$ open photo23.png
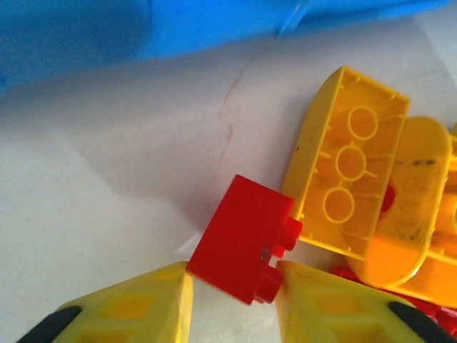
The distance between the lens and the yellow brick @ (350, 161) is four inches.
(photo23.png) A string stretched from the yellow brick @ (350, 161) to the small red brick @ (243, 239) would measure two inches.
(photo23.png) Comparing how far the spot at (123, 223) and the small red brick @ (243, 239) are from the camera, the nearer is the small red brick @ (243, 239).
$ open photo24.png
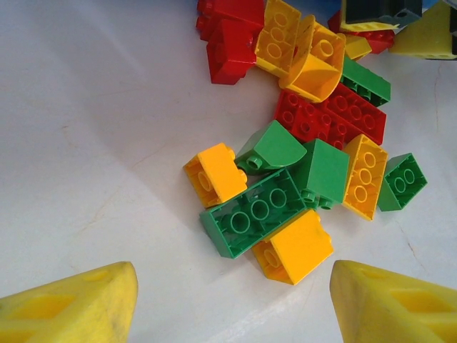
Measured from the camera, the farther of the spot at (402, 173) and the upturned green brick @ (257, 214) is the spot at (402, 173).
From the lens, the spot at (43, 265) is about six inches away.
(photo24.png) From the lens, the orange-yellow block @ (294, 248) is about seven inches away.
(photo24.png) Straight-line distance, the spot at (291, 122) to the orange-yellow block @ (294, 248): three inches.
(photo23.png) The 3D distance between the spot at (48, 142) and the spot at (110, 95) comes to one inch.
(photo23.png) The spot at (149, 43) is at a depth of three inches.
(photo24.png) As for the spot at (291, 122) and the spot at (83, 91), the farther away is the spot at (291, 122).
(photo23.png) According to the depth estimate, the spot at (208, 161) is four inches from the camera.
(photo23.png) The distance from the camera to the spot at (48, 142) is four inches.
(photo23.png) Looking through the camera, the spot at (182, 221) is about four inches away.
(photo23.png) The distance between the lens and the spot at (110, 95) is four inches.
